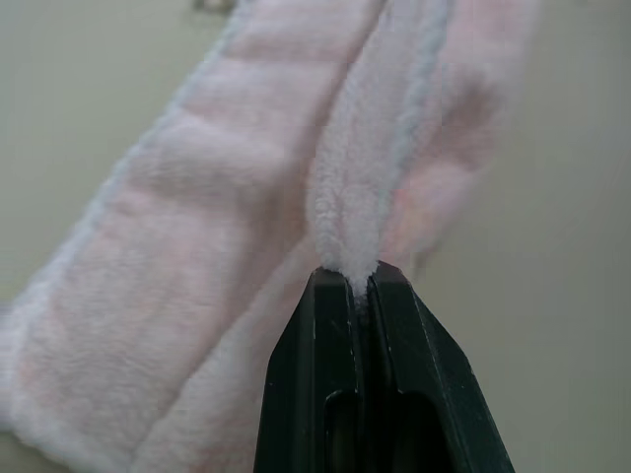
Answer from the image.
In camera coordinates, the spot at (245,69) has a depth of 18.4cm.
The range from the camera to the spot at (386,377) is 6.0cm.
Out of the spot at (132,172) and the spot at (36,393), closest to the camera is the spot at (36,393).
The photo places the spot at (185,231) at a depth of 13.8cm.
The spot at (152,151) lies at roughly 16.1cm from the camera.
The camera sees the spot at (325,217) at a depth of 8.3cm.
